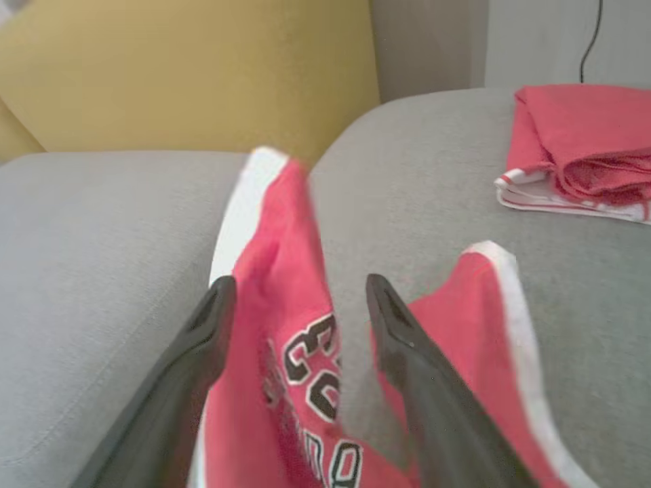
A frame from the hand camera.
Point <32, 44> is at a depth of 71.4 cm.
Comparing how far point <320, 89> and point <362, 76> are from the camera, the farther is point <362, 76>.
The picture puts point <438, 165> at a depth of 35.1 cm.
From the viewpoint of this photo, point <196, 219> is 44.7 cm away.
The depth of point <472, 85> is 73.9 cm.
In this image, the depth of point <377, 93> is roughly 73.8 cm.
